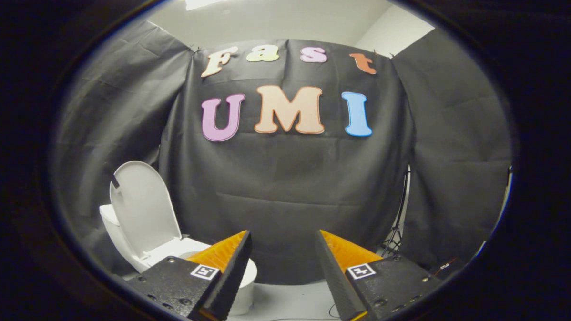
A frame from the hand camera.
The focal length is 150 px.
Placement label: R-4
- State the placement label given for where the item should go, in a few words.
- Label R-4
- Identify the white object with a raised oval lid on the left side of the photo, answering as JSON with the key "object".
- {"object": "toilet"}
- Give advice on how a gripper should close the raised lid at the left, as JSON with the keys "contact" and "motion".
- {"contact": "the upper edge of the raised lid", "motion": "tip it forward and lower it gently, without letting it slam"}
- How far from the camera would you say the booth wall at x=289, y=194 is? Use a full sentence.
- The booth wall at x=289, y=194 has a depth from the camera of 737 millimeters.
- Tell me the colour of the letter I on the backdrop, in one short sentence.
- The letter I is blue.
